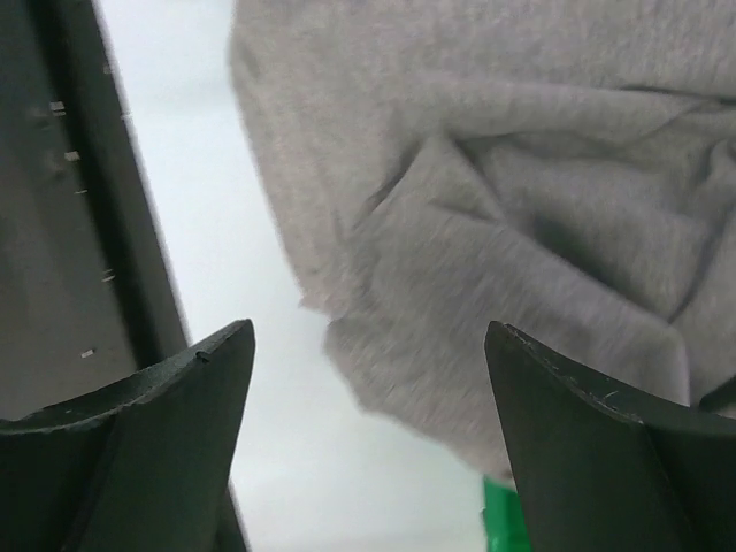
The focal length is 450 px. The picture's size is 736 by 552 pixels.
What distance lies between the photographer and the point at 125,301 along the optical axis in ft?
0.98

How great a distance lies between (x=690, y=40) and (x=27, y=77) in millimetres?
363

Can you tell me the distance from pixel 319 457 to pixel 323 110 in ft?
0.73

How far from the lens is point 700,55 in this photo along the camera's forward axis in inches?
7.92

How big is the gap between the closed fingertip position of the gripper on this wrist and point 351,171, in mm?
107

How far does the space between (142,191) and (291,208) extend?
0.10 meters

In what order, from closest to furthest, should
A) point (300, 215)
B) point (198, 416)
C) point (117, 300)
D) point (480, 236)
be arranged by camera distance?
point (198, 416) → point (480, 236) → point (300, 215) → point (117, 300)

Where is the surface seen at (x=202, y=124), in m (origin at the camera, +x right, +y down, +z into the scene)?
(-0.102, -0.088, 0.267)

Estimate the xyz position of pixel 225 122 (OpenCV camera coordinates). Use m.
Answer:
(-0.087, -0.088, 0.265)

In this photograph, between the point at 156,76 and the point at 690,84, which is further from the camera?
the point at 156,76

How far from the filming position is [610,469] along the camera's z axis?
7.2cm

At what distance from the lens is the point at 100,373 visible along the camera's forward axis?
0.30 meters

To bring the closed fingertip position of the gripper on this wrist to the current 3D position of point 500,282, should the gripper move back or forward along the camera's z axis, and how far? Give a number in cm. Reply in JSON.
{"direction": "forward", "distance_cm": 4.5}

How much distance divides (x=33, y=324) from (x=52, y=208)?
8.2 cm

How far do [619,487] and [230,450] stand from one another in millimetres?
98

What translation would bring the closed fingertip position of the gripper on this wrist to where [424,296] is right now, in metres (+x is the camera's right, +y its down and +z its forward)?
(0.024, -0.006, 0.053)

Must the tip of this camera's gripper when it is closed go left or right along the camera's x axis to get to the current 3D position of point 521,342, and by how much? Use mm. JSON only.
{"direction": "right", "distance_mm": 41}

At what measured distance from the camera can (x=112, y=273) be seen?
29.3 cm

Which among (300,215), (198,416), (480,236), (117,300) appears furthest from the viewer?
(117,300)

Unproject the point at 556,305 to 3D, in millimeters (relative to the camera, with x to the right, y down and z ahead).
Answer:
(79, 15, 192)

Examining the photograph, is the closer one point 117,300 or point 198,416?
point 198,416

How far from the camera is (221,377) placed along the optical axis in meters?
0.12

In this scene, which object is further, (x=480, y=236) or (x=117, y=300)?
(x=117, y=300)

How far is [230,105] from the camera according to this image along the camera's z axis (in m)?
0.26

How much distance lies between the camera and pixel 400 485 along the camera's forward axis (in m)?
0.30

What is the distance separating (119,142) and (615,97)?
0.28 metres

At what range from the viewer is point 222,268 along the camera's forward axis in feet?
0.94
